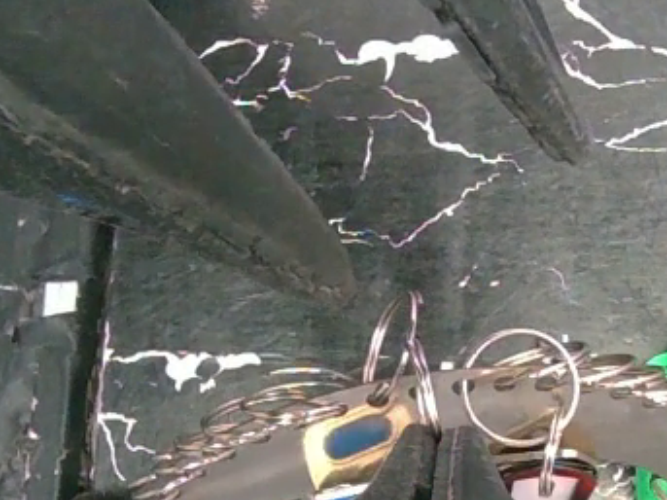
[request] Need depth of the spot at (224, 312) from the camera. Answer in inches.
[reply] 9.7 inches
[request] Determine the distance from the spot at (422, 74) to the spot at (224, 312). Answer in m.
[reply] 0.091 meters
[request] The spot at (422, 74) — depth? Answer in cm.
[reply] 25.7 centimeters
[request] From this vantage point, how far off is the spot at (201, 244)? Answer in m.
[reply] 0.121 meters
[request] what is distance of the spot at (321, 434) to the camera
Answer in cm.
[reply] 16.7 centimeters
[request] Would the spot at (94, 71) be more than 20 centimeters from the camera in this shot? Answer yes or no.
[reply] no
